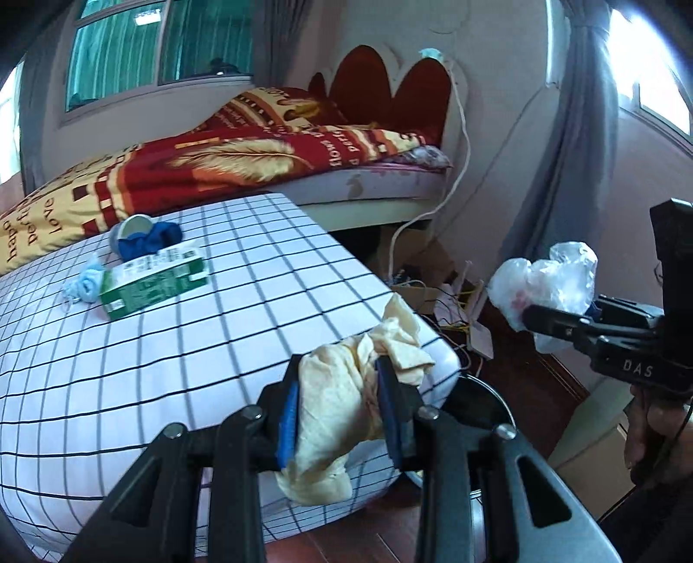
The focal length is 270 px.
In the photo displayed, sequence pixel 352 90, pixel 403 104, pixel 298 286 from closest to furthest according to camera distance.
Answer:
pixel 298 286 < pixel 403 104 < pixel 352 90

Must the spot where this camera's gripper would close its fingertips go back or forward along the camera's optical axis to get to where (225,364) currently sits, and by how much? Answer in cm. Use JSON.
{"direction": "forward", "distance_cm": 6.9}

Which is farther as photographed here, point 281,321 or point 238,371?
point 281,321

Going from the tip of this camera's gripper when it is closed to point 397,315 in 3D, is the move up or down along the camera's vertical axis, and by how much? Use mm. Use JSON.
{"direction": "up", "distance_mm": 24}

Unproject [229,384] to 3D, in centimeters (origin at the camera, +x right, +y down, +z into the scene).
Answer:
(-8.5, 6.8, 18.6)

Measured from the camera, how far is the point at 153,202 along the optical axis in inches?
17.66

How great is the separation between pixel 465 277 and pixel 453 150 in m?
0.530

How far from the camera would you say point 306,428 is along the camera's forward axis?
9.0cm

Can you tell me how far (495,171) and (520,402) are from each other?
2.648 feet

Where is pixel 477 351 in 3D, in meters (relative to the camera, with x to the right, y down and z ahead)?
(0.459, 0.184, 0.781)

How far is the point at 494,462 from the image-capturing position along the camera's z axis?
2.13 inches

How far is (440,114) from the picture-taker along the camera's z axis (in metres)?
0.813

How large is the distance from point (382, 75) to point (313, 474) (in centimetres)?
150.1

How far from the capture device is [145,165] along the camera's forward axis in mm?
450

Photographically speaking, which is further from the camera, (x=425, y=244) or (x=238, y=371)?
(x=425, y=244)

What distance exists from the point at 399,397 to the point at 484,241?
3.316ft

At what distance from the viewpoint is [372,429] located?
101mm

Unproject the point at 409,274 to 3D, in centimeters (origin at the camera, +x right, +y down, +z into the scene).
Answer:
(29.4, -8.8, 107.3)

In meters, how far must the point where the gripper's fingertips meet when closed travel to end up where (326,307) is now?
0.135

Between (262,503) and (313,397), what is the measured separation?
0.120 metres

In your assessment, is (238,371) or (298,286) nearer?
(238,371)

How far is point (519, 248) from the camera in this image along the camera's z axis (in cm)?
65.3

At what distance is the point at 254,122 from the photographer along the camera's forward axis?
3.799 feet

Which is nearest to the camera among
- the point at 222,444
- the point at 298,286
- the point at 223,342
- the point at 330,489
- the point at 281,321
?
the point at 222,444

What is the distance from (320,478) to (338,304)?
0.193 metres

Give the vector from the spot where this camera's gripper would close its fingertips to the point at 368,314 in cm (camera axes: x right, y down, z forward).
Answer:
(2.9, -1.6, 12.9)

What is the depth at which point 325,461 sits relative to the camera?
0.087 metres
